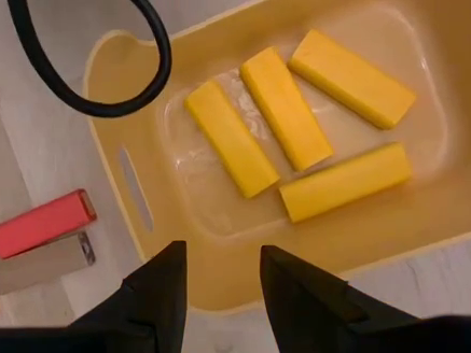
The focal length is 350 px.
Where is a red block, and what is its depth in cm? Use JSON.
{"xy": [63, 215], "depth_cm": 24.1}
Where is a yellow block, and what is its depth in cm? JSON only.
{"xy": [329, 65], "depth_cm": 20.6}
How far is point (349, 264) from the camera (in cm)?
15.8
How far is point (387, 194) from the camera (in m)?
0.212
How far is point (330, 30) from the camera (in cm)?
21.5
